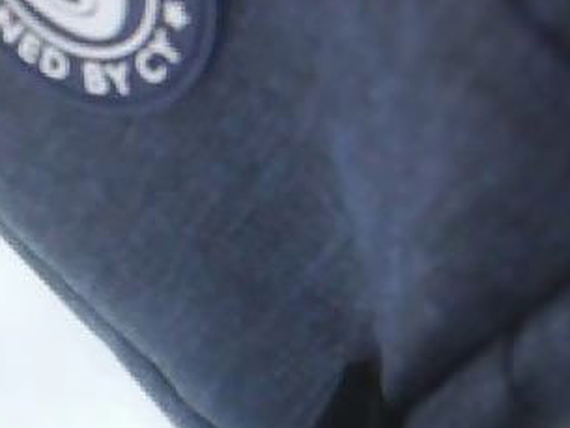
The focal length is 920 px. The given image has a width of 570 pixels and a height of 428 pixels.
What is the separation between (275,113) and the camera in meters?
0.12

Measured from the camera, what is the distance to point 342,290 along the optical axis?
12.0 cm

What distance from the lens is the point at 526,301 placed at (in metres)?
0.10

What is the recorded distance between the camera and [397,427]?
100 millimetres

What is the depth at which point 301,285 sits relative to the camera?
0.12m

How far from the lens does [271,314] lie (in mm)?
128

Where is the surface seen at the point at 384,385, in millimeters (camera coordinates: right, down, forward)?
(12, 20, 109)

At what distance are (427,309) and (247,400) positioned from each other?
0.131 ft

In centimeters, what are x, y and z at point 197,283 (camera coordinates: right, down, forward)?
(-1.2, 1.0, 13.2)

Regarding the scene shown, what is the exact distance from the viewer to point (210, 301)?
132mm

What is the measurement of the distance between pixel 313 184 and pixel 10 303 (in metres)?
0.06

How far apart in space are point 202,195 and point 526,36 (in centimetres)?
5.2

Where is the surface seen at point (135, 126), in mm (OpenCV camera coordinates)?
(-20, -12, 126)

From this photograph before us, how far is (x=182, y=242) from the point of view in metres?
0.13

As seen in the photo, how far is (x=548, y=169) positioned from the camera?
0.09 metres
